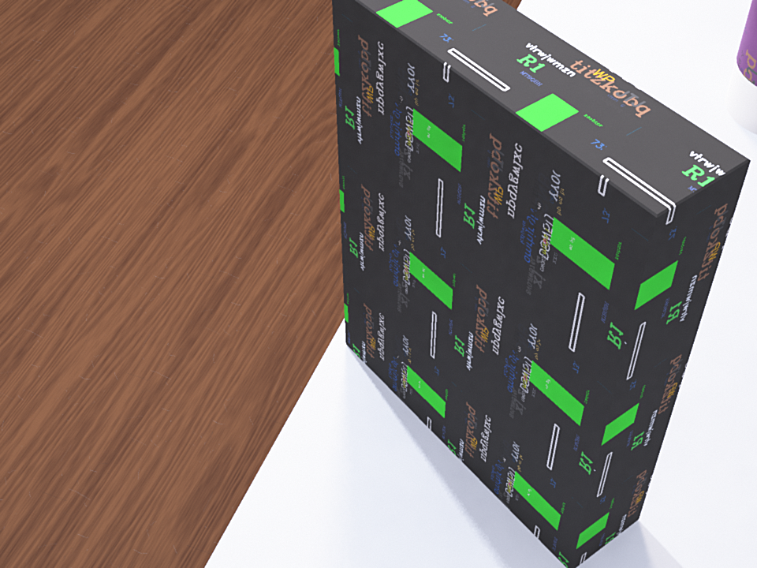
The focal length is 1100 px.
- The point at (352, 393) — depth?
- 0.688 metres
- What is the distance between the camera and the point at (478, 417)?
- 0.607 metres
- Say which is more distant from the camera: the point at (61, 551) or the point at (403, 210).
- the point at (61, 551)
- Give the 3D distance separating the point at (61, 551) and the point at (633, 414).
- 1.290 metres
